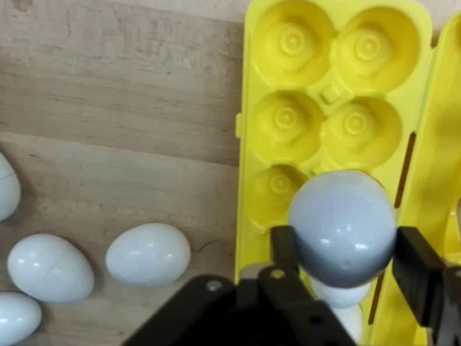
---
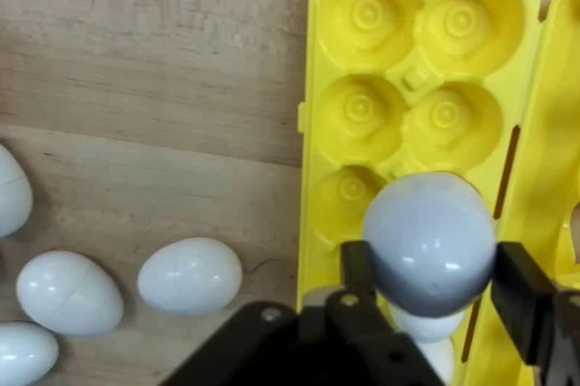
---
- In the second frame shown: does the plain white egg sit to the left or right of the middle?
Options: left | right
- left
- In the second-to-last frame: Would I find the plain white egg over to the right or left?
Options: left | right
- left
